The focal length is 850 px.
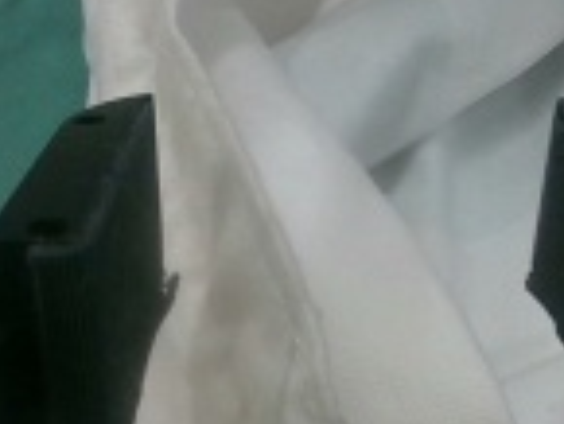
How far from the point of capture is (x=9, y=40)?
21.1cm

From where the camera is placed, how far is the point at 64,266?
77mm

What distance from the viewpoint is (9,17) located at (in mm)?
211

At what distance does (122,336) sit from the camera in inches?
3.51

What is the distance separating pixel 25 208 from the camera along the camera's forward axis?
86 mm

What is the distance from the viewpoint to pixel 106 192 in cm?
8.8
